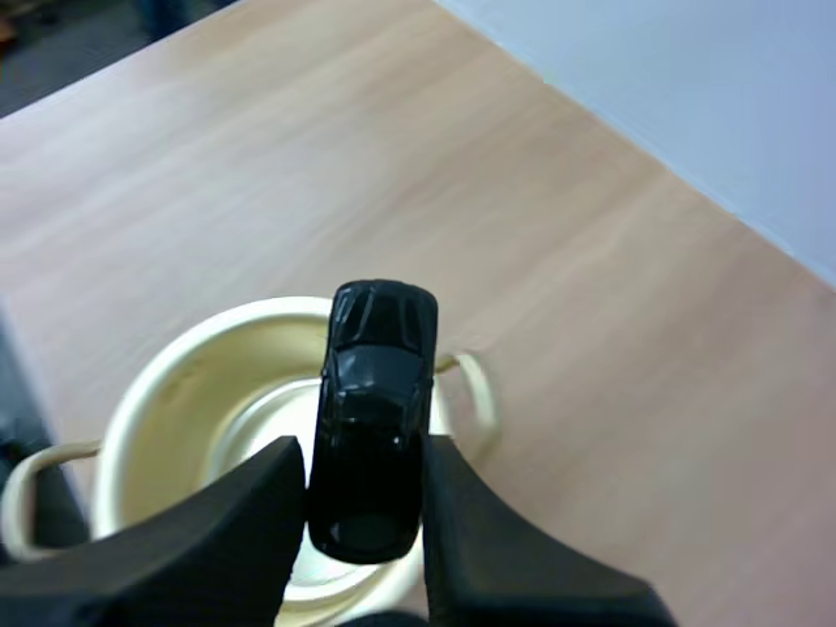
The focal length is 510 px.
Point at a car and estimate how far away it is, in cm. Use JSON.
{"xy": [376, 393], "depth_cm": 11.1}
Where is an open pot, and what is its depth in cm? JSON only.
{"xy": [171, 350], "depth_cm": 25.8}
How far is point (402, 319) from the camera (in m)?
0.117
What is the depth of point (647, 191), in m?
0.373
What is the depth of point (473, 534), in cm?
6.9
